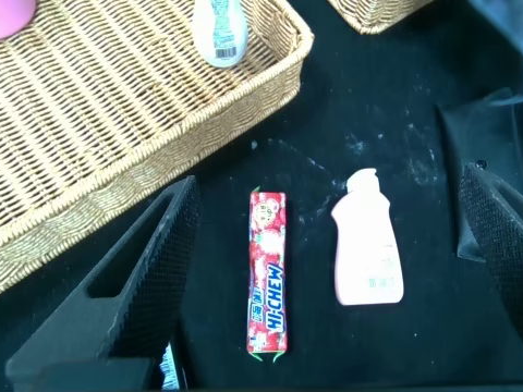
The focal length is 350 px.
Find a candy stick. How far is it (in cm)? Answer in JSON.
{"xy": [268, 271], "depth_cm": 27.7}
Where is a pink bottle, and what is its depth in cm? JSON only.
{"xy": [366, 256], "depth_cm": 28.1}
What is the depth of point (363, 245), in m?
0.28
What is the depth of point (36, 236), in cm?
23.4
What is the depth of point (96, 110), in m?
0.31
